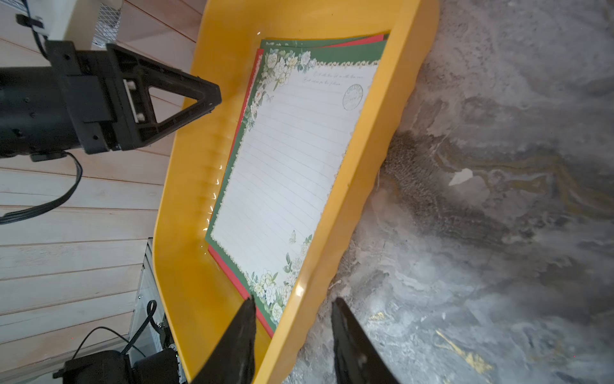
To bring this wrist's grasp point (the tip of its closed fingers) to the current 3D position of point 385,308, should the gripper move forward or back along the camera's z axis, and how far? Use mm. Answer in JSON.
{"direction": "forward", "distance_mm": 55}

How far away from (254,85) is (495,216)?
0.861 feet

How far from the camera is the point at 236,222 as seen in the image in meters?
0.27

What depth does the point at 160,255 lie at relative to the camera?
285 millimetres

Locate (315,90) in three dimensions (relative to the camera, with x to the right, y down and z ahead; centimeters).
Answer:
(1.9, -8.7, 20.3)

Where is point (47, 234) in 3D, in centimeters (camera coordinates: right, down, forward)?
(-48.0, 8.2, 41.5)

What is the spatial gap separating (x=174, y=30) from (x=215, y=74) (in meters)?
0.29

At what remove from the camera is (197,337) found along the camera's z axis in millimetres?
215

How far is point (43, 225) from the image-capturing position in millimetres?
406

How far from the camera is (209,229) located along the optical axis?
0.31 metres

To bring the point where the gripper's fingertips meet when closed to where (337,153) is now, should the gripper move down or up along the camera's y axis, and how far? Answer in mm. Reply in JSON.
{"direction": "up", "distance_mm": 79}

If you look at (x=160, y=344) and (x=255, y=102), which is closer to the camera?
(x=255, y=102)

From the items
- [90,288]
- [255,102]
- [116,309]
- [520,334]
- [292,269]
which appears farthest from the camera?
[116,309]

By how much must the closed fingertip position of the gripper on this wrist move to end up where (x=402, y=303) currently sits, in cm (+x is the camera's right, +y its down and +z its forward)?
(7.1, 2.0, 4.8)

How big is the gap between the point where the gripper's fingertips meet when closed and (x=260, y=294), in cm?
14.6

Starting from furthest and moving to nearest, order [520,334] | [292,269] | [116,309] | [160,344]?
[116,309] → [160,344] → [292,269] → [520,334]

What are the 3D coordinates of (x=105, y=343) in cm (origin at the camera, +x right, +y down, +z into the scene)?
(-49.8, 38.0, 56.5)

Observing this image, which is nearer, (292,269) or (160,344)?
(292,269)

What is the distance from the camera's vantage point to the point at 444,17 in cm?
14.1

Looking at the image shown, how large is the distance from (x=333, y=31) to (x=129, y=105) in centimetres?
17.6

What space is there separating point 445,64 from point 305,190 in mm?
132

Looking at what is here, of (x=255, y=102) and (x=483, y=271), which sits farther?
(x=255, y=102)

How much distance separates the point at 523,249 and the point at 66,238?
2.200 ft

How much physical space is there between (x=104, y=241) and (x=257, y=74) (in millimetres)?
499

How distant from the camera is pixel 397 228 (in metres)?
0.15

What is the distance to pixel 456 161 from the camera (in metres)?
0.13

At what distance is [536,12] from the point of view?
0.371 ft
